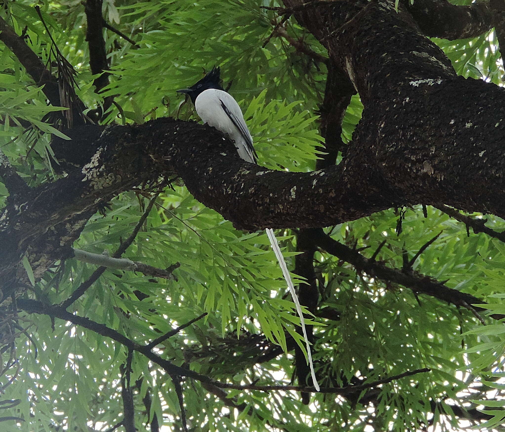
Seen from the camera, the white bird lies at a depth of 947 mm.
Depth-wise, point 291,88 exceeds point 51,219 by 211 mm.
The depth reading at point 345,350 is 1050 mm.
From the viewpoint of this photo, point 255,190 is 672 mm away.
